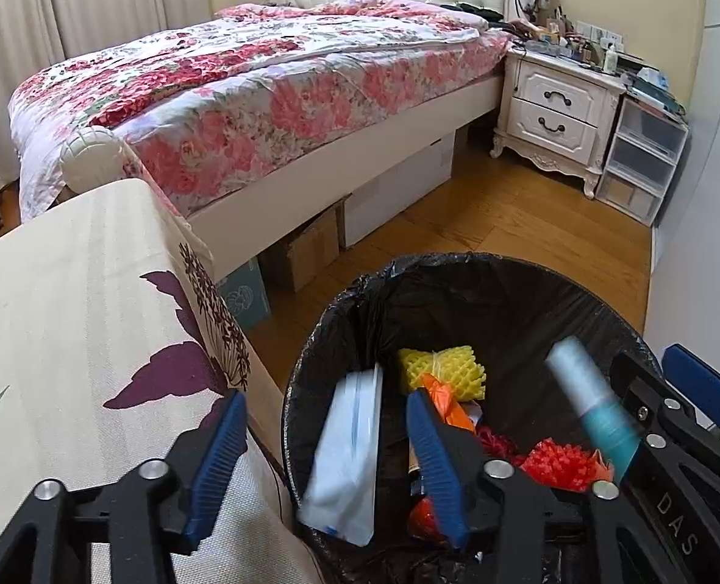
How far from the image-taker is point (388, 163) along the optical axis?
1.026m

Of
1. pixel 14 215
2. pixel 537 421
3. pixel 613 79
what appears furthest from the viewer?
pixel 14 215

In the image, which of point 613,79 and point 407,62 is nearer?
point 407,62

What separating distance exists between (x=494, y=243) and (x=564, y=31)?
1.227m

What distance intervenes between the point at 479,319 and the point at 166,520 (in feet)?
0.944

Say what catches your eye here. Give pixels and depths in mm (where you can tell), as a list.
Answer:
- black-lined trash bin [449,282]: 293 mm
- pink floral quilt [265,88]: 586 mm
- cream floral cloth [10,368]: 129 mm
- white-blue packet [348,452]
- white nightstand [552,106]: 1306 mm

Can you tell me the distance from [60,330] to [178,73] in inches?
22.22

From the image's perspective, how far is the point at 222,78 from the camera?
1.821 feet

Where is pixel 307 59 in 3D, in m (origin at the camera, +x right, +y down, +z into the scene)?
(-0.098, -0.481, 0.665)

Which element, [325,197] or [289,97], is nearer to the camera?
[289,97]

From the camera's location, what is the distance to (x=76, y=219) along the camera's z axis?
0.222 m

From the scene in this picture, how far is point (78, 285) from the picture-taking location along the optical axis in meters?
0.173

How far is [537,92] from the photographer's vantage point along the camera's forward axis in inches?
51.70

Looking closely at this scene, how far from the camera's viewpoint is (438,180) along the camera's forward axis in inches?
55.57

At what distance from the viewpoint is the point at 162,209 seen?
0.838 feet

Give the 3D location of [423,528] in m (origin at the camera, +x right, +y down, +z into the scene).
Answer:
(0.045, 0.156, 0.213)

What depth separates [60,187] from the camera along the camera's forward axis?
15.64 inches

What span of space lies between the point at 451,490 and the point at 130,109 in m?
0.622
